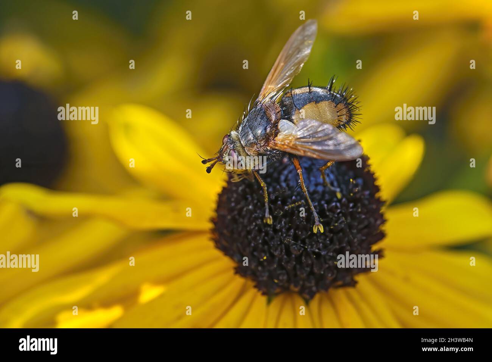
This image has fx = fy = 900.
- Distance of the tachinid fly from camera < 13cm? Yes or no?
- Yes.
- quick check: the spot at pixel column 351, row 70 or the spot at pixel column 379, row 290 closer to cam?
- The spot at pixel column 379, row 290.
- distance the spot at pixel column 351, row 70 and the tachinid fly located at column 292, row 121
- 3.6cm.
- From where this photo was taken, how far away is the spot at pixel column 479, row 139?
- 11.0cm.
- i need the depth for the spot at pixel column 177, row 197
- 9.5cm.
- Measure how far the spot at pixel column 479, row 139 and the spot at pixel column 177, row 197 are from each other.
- 3.9cm.
